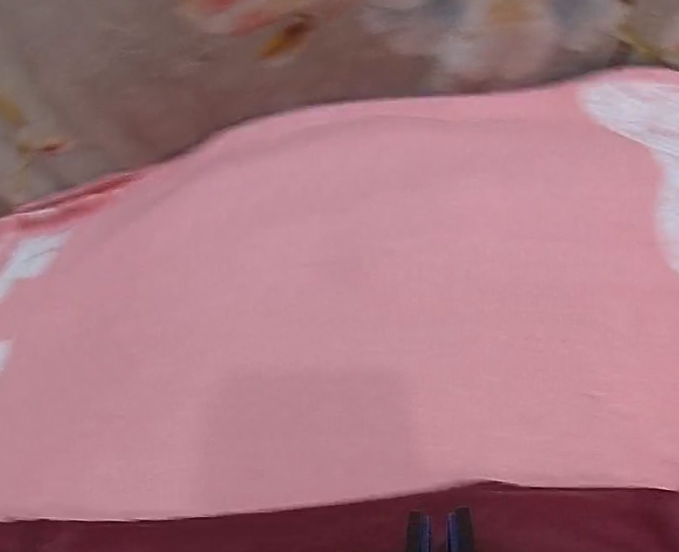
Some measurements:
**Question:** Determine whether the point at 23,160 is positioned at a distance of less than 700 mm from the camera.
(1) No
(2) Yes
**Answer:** 2

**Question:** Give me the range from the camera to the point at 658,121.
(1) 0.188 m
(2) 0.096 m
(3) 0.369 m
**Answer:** 3

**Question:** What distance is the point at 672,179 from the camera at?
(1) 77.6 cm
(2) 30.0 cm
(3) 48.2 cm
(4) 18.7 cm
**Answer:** 2

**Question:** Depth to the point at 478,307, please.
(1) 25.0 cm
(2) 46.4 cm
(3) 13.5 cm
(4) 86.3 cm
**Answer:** 1

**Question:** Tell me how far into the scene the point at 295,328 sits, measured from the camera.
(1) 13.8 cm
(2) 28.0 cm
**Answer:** 2

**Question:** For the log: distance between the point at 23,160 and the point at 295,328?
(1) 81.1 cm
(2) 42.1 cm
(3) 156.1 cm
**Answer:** 2

